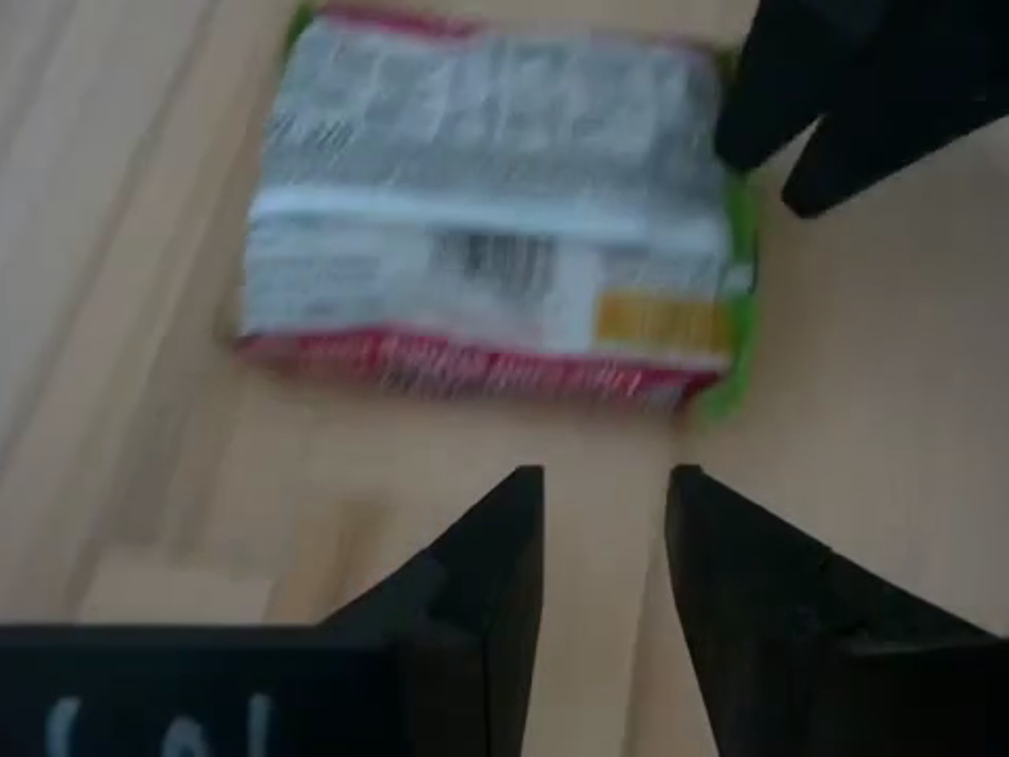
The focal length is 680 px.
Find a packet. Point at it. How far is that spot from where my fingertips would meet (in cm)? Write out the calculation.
Where the fingertips would meet: at (616, 503), depth ≈ 11.0 cm
Packet: at (497, 221), depth ≈ 15.7 cm
Ahead = object depth − fingertip depth = 15.7 − 11.0 = 4.7 cm
Right of the fingertips ≈ -2.3 cm
Down from the fingertips ≈ -5.7 cm
Total distance = √(ahead² + right² + down²) = √(4.7² + (-2.3)² + (-5.7)²) = 7.7 cm
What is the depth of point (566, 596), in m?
0.171
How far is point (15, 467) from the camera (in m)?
0.162
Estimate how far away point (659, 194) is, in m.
0.163
